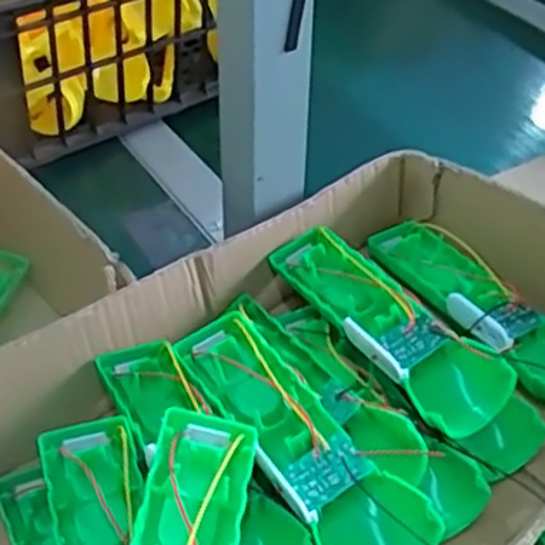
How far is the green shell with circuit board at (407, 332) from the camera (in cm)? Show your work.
Endpoints: (273, 250), (495, 418)
Physical size: about 15.7 cm
Size in pixels = sqrt((495 - 273)^2 + (418 - 250)^2) = 278 px
Focal length: about 850 px
Depth = focal length * physical size / size in pixels = 850 * 15.7 / 278 = 48.0 cm
